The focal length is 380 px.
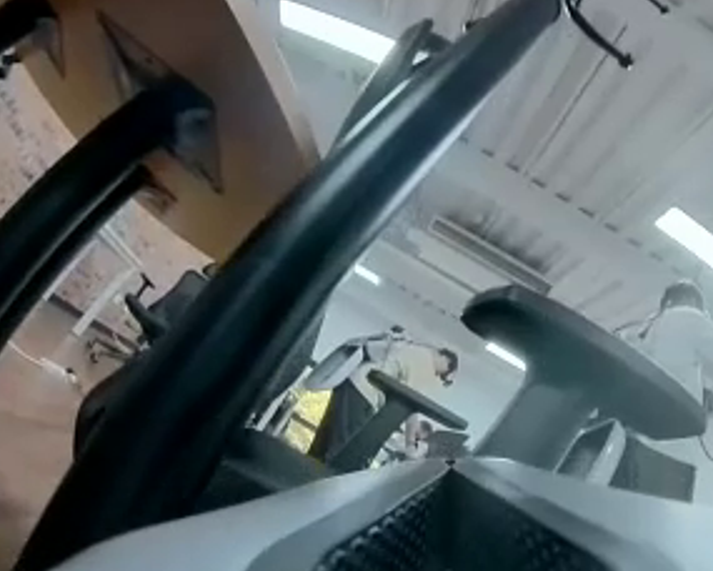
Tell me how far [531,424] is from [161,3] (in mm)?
482

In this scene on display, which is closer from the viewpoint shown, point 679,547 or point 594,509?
point 679,547

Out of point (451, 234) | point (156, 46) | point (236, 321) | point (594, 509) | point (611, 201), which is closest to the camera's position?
point (594, 509)

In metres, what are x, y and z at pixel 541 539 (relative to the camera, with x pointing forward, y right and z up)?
(0.064, 0.036, -0.054)

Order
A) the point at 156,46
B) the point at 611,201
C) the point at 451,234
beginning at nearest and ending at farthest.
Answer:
the point at 156,46
the point at 611,201
the point at 451,234

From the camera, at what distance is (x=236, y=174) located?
0.486m

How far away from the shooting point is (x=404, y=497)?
3.46 inches

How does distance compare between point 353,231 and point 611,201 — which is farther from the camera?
point 611,201

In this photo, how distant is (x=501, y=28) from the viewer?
25.6 cm

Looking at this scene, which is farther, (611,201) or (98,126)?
(611,201)

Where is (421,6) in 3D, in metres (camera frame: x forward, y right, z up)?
(2.350, 0.401, 2.058)

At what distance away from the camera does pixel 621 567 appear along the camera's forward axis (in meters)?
0.045

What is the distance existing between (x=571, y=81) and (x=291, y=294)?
291.2 cm

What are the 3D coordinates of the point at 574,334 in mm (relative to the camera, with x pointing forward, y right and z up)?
(229, 147, -35)

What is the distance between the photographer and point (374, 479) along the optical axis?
99 mm

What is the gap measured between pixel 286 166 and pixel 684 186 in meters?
3.192

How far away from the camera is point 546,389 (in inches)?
10.10

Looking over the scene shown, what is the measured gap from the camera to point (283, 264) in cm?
16.7

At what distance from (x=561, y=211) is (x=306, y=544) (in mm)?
3713

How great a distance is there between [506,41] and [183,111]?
372 millimetres

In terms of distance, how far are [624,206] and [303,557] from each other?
11.712 ft

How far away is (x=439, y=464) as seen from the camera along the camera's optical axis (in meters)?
0.103

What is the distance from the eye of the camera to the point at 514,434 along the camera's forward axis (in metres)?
0.255
